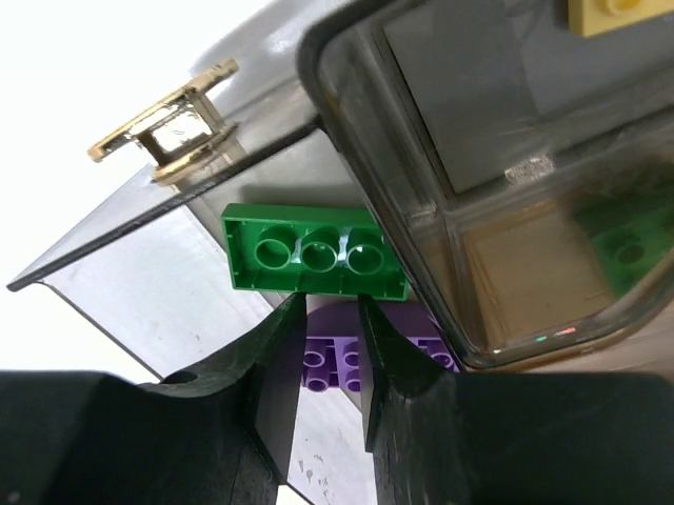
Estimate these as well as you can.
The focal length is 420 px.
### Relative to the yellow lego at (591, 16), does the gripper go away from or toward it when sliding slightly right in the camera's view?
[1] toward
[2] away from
[1]

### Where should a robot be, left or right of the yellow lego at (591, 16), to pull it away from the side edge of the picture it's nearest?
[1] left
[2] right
[1]

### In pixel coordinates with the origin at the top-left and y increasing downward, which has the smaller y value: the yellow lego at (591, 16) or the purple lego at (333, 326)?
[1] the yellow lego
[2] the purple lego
[1]

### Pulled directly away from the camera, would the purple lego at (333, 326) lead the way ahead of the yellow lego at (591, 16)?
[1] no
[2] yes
[2]

